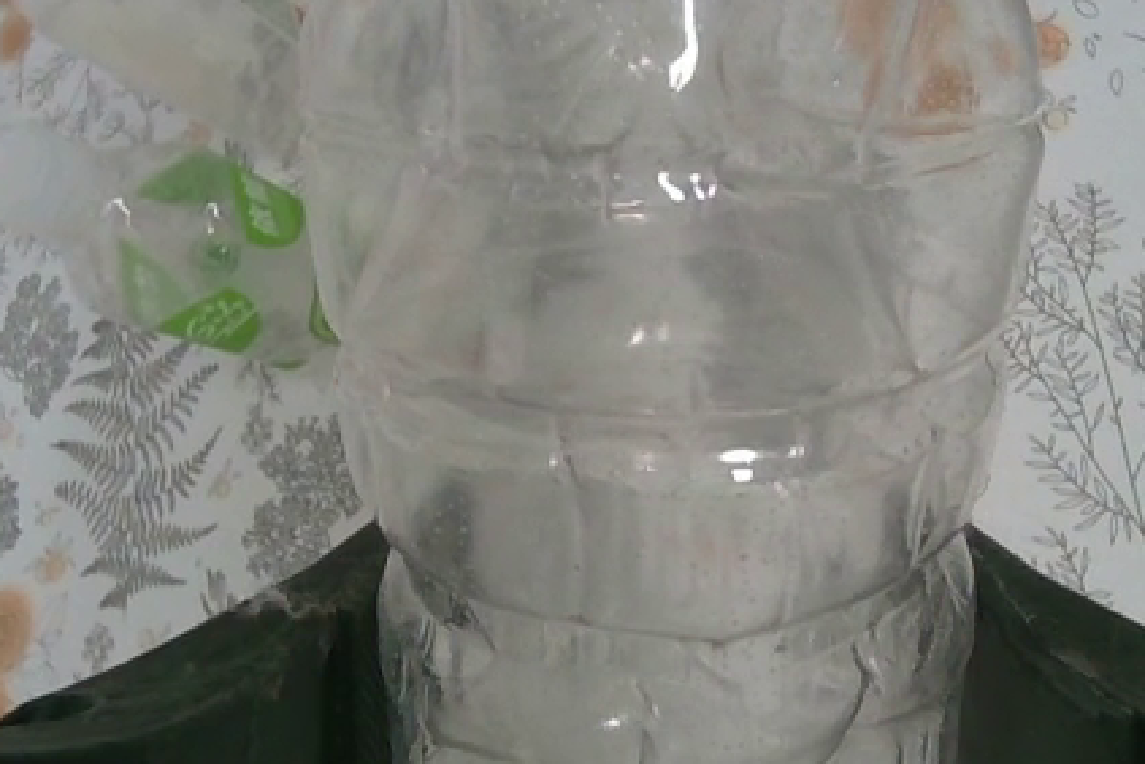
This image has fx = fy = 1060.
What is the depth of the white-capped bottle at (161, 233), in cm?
36.3
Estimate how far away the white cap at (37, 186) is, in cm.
32.3
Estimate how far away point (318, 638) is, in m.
0.091
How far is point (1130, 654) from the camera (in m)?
0.088
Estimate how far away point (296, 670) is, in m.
0.085
